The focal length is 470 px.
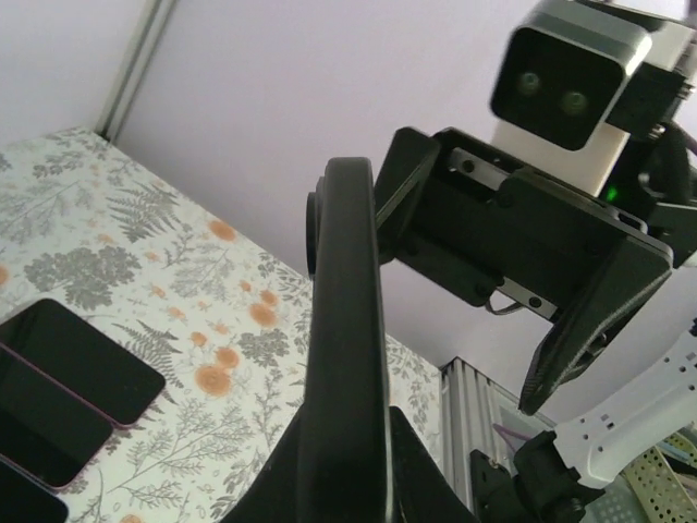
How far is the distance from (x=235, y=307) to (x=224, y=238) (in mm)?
149

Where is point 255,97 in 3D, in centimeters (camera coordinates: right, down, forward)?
(-14.6, -25.6, 73.1)

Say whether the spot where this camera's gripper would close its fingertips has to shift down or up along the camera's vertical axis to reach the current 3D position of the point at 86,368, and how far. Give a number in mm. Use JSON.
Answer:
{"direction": "down", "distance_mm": 64}

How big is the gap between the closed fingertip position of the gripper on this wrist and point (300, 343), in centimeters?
56.4

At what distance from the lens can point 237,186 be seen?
31.42 inches

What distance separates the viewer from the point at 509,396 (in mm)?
887

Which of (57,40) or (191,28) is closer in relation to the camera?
(57,40)

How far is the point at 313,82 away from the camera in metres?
0.710

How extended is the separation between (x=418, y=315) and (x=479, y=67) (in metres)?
0.420

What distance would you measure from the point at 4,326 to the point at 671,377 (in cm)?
62.9

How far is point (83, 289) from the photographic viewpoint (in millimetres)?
501

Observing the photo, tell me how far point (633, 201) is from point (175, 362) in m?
0.443

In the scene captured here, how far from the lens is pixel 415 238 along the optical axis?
23.3 cm

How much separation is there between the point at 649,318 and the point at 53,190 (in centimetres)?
91.3

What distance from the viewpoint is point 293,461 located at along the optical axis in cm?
6.7

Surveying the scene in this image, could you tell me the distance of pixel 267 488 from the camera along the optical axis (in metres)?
0.060

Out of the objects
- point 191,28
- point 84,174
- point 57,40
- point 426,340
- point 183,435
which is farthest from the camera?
point 426,340

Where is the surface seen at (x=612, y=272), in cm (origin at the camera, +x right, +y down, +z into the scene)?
(9.4, 0.4, 16.9)

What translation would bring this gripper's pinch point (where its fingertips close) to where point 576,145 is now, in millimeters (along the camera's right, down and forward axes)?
(87, -79, 86)

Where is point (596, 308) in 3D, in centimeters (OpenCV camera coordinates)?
(8.5, 1.6, 16.2)

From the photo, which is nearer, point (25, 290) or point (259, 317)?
point (25, 290)

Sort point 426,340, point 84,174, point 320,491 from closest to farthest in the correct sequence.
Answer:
point 320,491
point 84,174
point 426,340

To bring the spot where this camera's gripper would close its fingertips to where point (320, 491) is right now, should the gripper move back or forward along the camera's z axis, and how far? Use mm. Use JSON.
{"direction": "back", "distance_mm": 50}

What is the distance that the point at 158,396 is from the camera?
461 mm

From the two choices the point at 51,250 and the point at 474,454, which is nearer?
the point at 51,250

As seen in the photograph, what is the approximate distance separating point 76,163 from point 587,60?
26.54 inches

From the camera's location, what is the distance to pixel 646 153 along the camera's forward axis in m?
0.253
